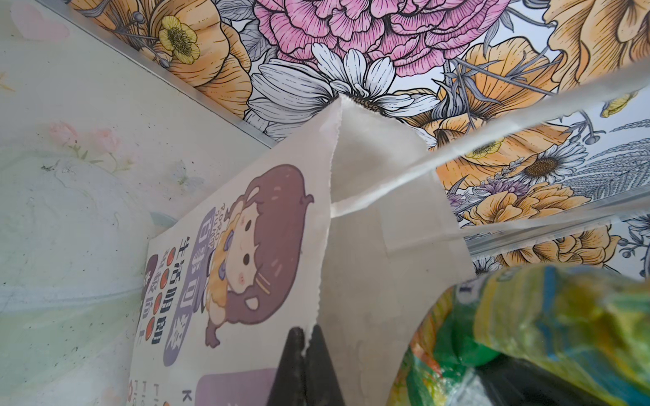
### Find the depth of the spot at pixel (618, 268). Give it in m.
approximately 0.625 m

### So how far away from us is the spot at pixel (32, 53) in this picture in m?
approximately 0.276 m

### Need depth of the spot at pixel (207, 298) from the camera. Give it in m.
approximately 0.158 m

